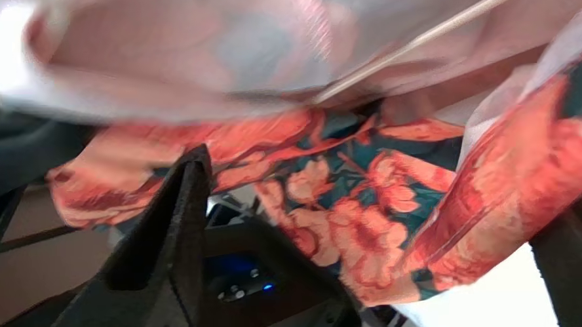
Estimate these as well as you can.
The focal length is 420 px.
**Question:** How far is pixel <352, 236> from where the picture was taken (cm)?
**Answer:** Close to 45.9 cm.

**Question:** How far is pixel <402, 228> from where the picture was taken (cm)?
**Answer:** Close to 41.5 cm.

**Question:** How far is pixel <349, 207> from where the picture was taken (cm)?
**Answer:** Close to 45.5 cm.

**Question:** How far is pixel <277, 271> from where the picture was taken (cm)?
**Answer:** Close to 50.7 cm.

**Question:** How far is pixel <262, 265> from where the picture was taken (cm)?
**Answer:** Close to 51.1 cm.

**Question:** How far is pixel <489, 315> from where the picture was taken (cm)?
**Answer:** Close to 37.4 cm.

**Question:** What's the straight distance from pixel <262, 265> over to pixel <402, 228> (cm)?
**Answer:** Just about 18.4 cm.

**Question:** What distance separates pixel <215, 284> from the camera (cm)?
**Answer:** That's 46.1 cm.

